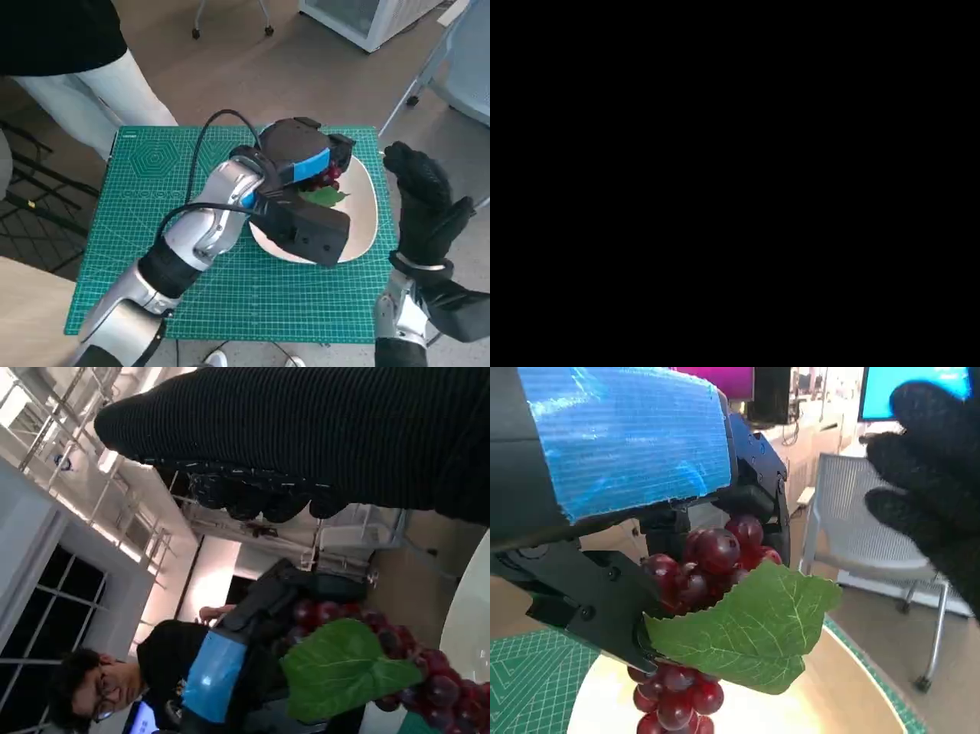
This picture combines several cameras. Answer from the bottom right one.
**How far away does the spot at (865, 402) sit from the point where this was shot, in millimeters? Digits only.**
1120

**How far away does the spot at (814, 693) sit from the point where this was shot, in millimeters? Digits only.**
285

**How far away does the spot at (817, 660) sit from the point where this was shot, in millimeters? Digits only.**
290

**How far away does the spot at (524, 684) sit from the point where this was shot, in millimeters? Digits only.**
314

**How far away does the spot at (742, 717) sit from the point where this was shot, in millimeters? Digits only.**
271

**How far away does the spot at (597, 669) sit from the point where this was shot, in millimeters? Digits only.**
243

